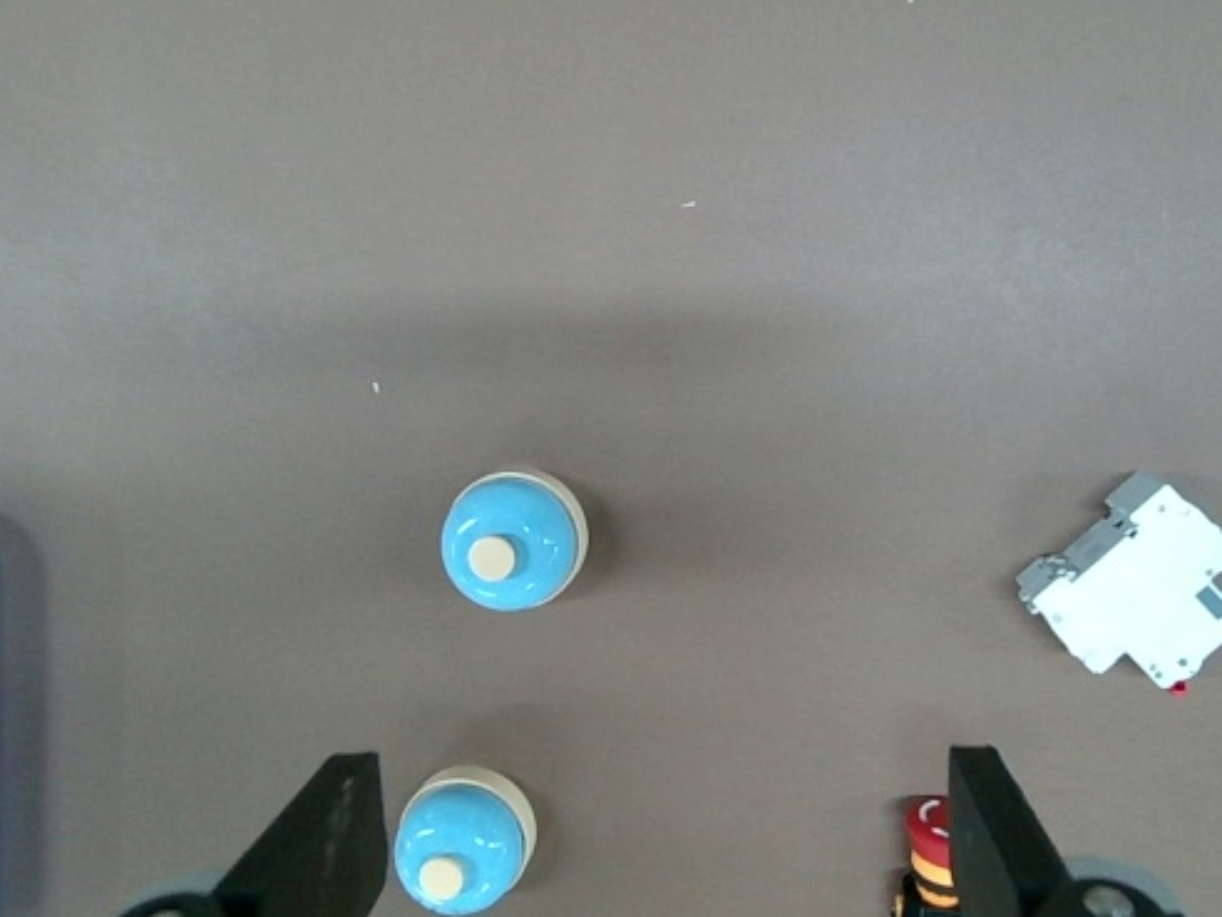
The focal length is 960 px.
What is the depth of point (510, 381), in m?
0.438
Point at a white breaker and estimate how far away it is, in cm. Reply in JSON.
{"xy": [1133, 592], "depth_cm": 39.2}
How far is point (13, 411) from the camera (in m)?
0.461
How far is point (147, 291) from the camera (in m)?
0.448
